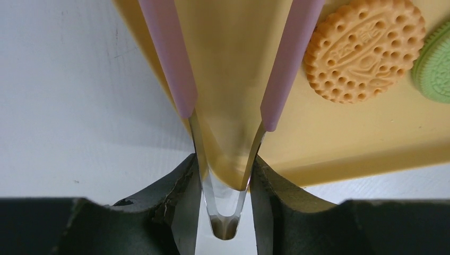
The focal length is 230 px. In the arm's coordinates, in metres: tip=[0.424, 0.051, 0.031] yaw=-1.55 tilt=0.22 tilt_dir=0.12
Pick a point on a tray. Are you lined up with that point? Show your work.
Tray: pixel (336, 142)
Spot straight below the gripper: (226, 149)
Offset right in the picture ~ 0.071 m
Offset up in the picture ~ 0.009 m
Picture right, in the arm's axes = (cos(yaw), sin(yaw)) = (cos(-1.55), sin(-1.55)) = (0.021, -1.000)
Picture up, in the arm's axes = (-sin(yaw), cos(yaw)) = (1.000, 0.021)
Move = offset right * picture right + offset up * picture up = 0.071 * (0.021, -1.000) + 0.009 * (1.000, 0.021) = (0.010, -0.071) m
Goal = tip + move = (0.424, 0.051) + (0.010, -0.071) = (0.434, -0.020) m
Distance to move = sqrt(0.010**2 + (-0.071)**2) = 0.072 m
Lined up (within 0.02 m)? 0.072 >= 0.02, so no
